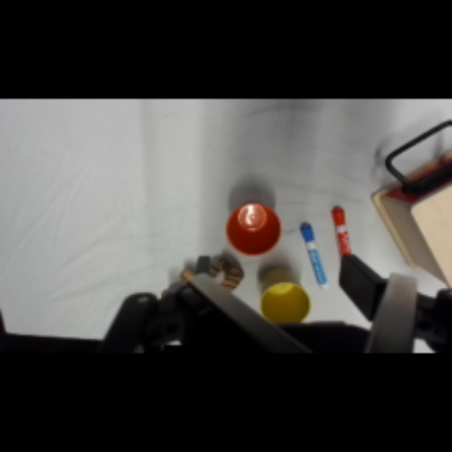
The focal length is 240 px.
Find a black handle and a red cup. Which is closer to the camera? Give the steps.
Black handle: pixel (412, 146), depth ~ 35.0 cm
Red cup: pixel (253, 229), depth ~ 41.8 cm
Comparison: 35.0 < 41.8
Answer: black handle
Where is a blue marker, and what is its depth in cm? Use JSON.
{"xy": [313, 253], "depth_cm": 42.0}
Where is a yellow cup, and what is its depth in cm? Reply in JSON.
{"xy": [285, 301], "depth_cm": 43.0}
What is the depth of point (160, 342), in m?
0.10
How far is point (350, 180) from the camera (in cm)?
40.0
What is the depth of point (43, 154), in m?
0.42
